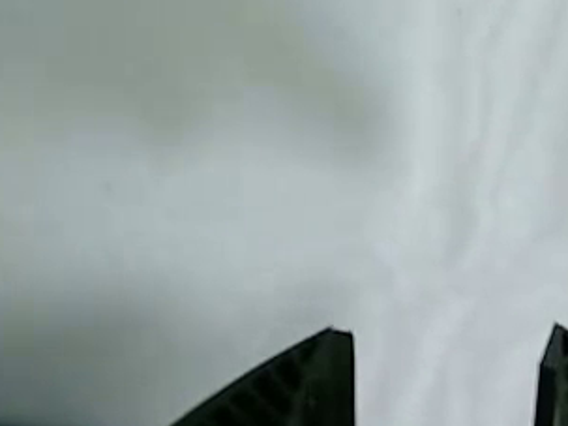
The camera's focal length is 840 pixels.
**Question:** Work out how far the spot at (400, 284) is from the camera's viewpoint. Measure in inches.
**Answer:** 6.5in

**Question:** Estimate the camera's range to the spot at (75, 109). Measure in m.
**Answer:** 0.160m

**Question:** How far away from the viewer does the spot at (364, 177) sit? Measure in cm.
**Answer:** 15.7cm

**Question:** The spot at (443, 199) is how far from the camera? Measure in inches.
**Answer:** 6.2in

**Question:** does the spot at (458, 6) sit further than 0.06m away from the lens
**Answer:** yes

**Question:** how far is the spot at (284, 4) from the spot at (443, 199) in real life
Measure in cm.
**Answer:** 4.5cm

